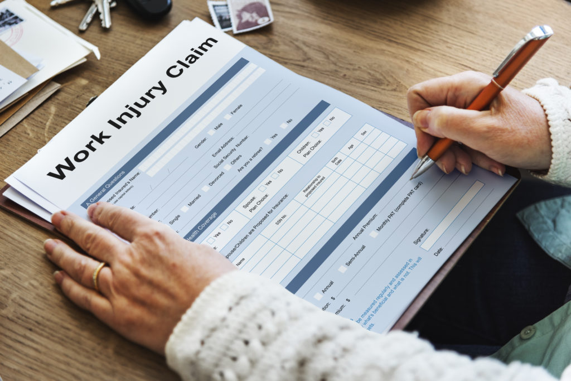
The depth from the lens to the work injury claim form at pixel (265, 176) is 464 mm.
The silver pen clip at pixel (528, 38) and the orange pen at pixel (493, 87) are 42 mm apart.
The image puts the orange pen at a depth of 446 mm.
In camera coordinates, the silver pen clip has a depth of 415 mm.
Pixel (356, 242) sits 443 mm from the camera.
